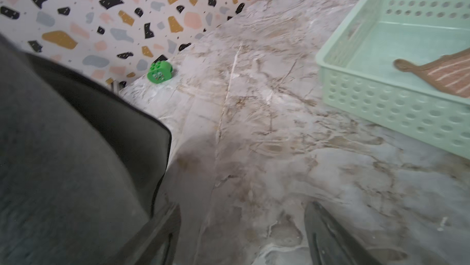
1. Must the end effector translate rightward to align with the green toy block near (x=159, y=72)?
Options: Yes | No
No
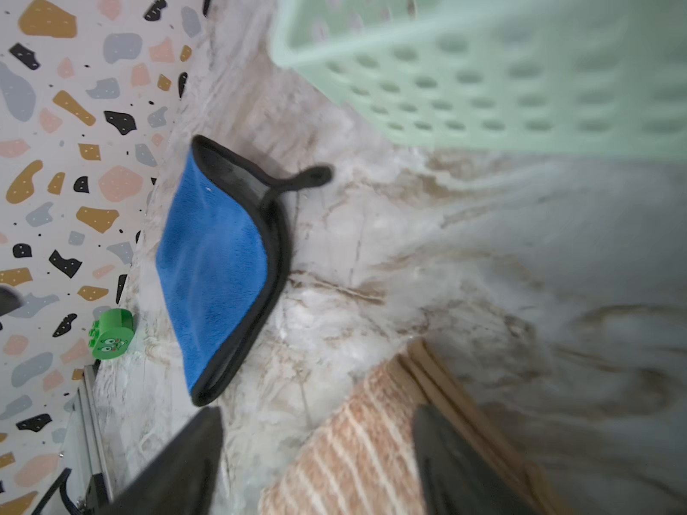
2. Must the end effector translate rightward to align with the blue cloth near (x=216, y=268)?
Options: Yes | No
No
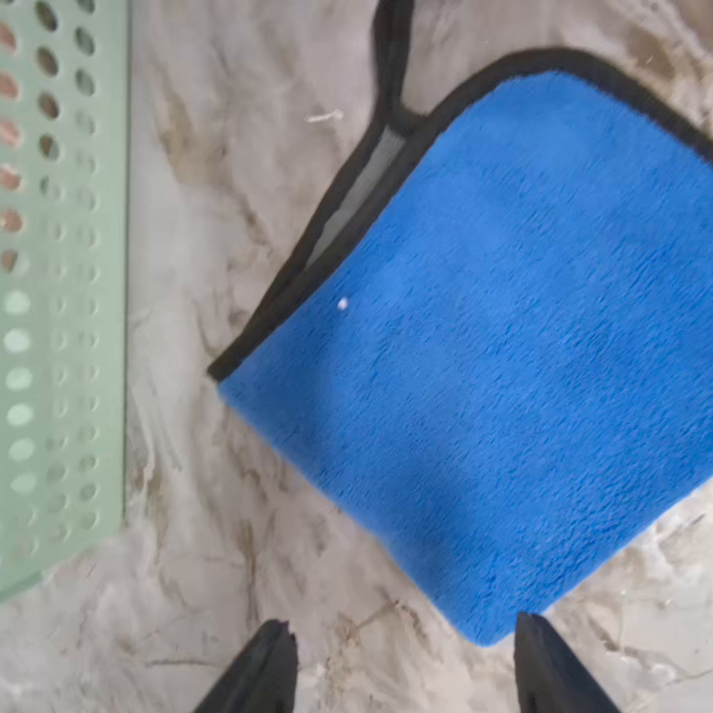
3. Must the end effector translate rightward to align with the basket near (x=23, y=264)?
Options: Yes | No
No
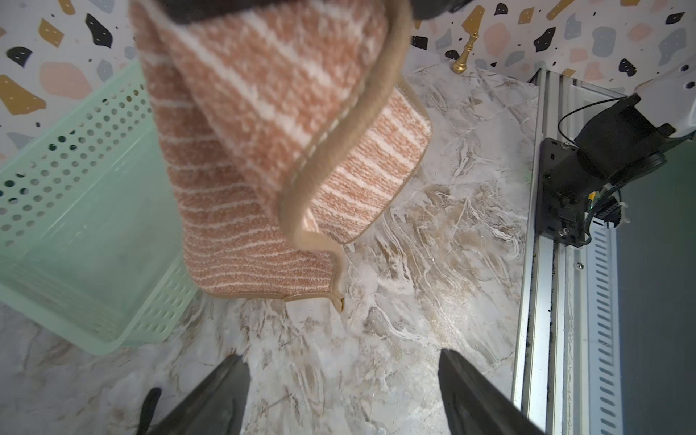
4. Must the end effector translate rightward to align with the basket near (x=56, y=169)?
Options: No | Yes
No
